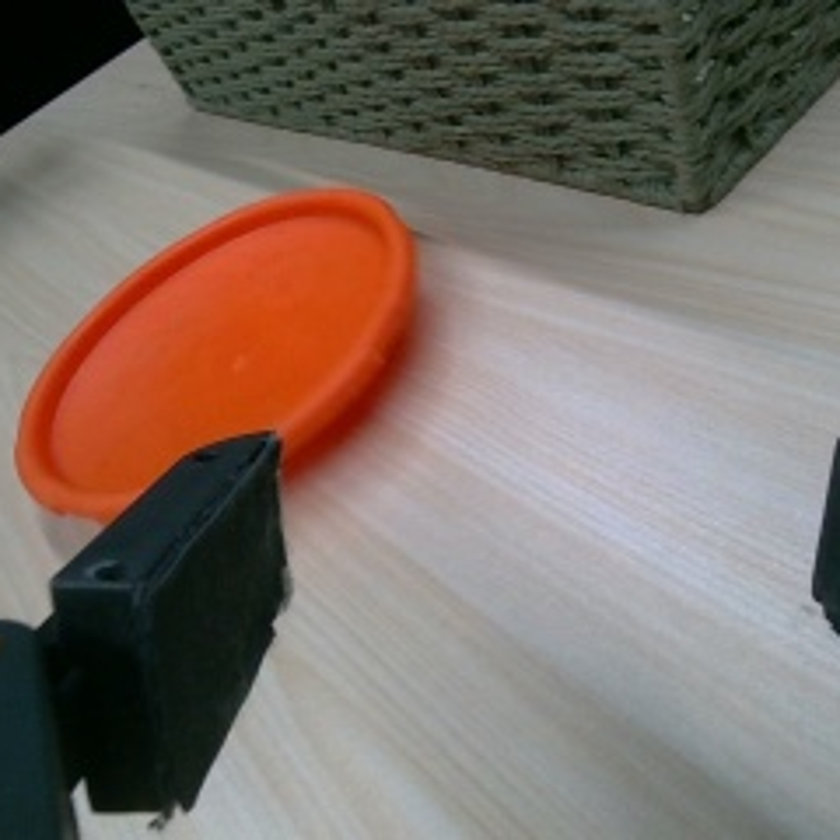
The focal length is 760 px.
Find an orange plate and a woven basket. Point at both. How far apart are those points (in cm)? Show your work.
Orange plate: pixel (232, 344), depth ~ 27.5 cm
Woven basket: pixel (617, 96), depth ~ 22.9 cm
Gap in the image plane ~ 14.8 cm
Depth gap = 27.5 - 22.9 = 4.6 cm
Total distance = sqrt(gap in the image plane**2 + depth gap**2) = sqrt(14.8**2 + 4.6**2) = 15.5 cm
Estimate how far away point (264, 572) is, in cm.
8.9
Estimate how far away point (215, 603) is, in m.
0.077
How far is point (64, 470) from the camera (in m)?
0.244
